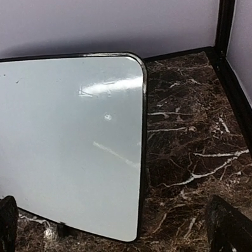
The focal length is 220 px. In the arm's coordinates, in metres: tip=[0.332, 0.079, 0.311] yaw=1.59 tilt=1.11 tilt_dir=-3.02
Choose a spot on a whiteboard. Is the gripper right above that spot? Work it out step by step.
Whiteboard: pixel (53, 138)
Spot straight below the gripper: (147, 233)
Gap right in the picture ≈ -0.120 m
Gap up in the picture ≈ 0.127 m
Picture right, in the arm's axes = (cos(yaw), sin(yaw)) = (cos(1.59), sin(1.59)) = (-0.019, 1.000)
Picture up, in the arm's axes = (-sin(yaw), cos(yaw)) = (-1.000, -0.019)
Move = gap right × picture right + gap up × picture up = -0.120 × (-0.019, 1.000) + 0.127 × (-1.000, -0.019) = (-0.125, -0.122) m
New position = tip + move = (0.332, 0.079) + (-0.125, -0.122) = (0.207, -0.043) m
Distance to move = √((-0.125)² + (-0.122)²) = 0.175 m
Lined up (within 0.02 m)? 0.175 ≥ 0.02, so no
